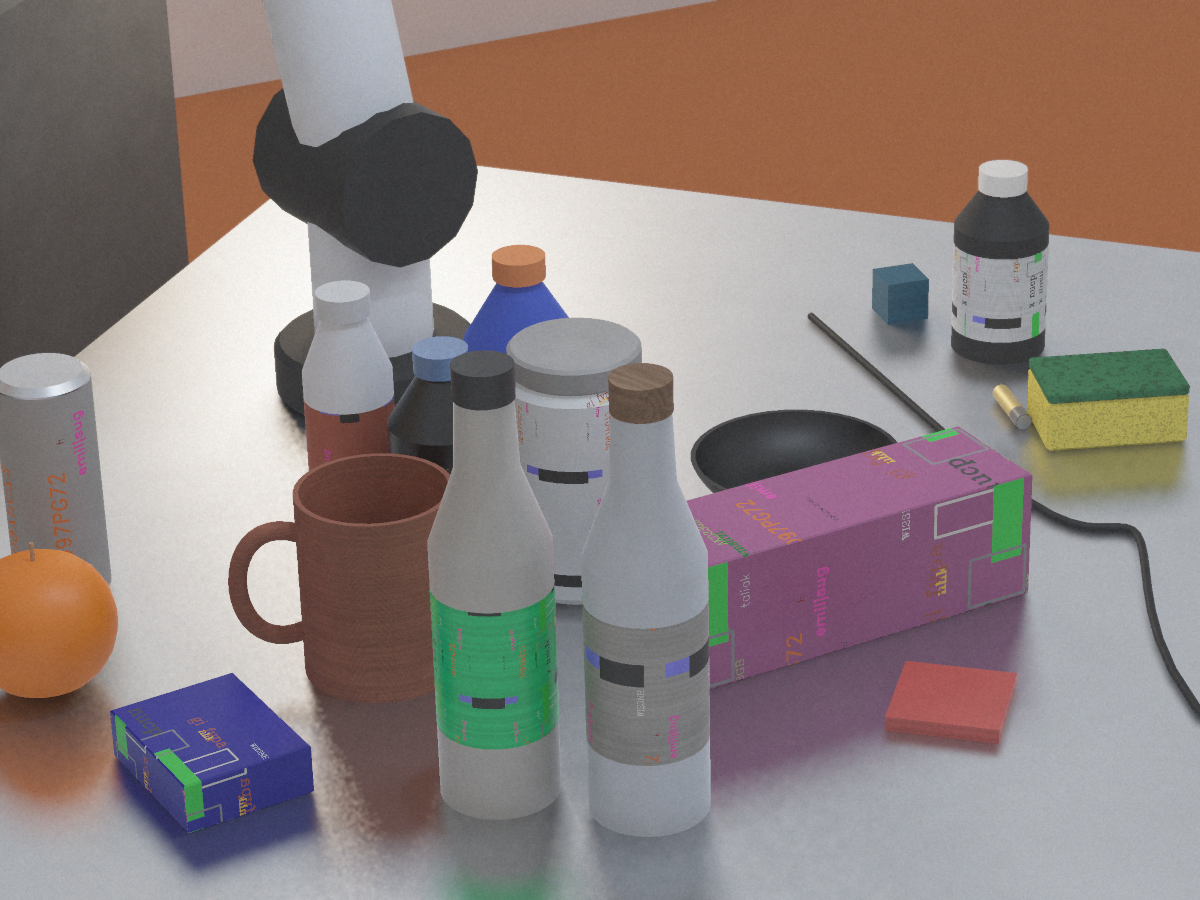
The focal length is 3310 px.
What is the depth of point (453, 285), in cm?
220.7
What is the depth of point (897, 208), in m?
4.595
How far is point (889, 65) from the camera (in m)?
5.119
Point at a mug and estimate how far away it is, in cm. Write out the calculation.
Pixel: (356, 575)
Edge pixels: (327, 693), (343, 458)
Size in pixels = √((343 - 327)² + (693 - 458)²) = 236 px
True size ≈ 12.4 cm
Depth = focal length · true size / size in pixels = 3310 · 12.4 / 236 = 173.9 cm
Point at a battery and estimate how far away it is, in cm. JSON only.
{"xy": [1012, 407], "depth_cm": 199.6}
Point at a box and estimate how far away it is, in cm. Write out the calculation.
Pixel: (860, 550)
Edge pixels: (837, 459), (885, 635)
Size in pixels = √((885 - 837)² + (635 - 459)²) = 182 px
True size ≈ 10.0 cm
Depth = focal length · true size / size in pixels = 3310 · 10.0 / 182 = 181.9 cm
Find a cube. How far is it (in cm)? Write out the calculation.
Pixel: (900, 293)
Edge pixels: (900, 265), (900, 322)
Size in pixels = 322 - 265 = 57 px
True size ≈ 3.7 cm
Depth = focal length · true size / size in pixels = 3310 · 3.7 / 57 = 214.9 cm
